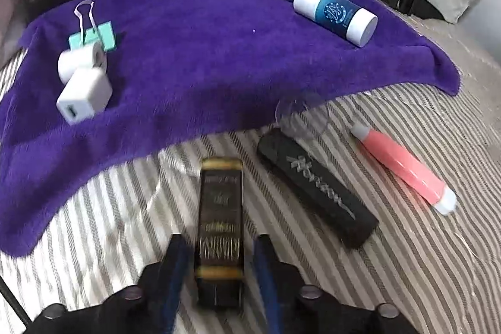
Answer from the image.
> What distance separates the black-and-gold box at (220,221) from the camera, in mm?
Approx. 124 millimetres.
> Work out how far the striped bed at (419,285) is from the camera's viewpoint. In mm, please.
Approx. 108 millimetres.
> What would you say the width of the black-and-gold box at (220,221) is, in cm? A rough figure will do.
Approx. 2 centimetres.
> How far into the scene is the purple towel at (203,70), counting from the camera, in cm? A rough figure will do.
Approx. 18 centimetres.
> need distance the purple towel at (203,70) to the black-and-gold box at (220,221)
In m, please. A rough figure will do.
Approx. 0.11 metres.
